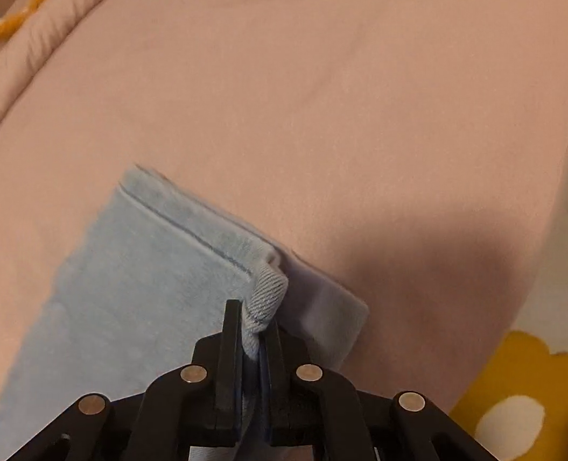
Depth to the point at (454, 346), please.
A: 53 millimetres
B: 99 millimetres
B: 99 millimetres

Compute the depth of the point at (215, 42) in camera coordinates.
A: 198 millimetres
B: 95 millimetres
C: 46 millimetres
D: 22 millimetres
A: 198 millimetres

What's the distance to the point at (388, 403) from the camera position?
A: 72 millimetres
B: 131 millimetres
A: 72 millimetres

Give the depth of the point at (9, 189) relative to the camera.
A: 492 millimetres
B: 273 millimetres
C: 887 millimetres
B: 273 millimetres

Farther one, the point at (97, 167) or the point at (399, 406)?
A: the point at (399, 406)
B: the point at (97, 167)
B: the point at (97, 167)

Determine whether the point at (273, 25) is positioned at a distance of less than 90 millimetres from the camera.
A: Yes
B: No
B: No

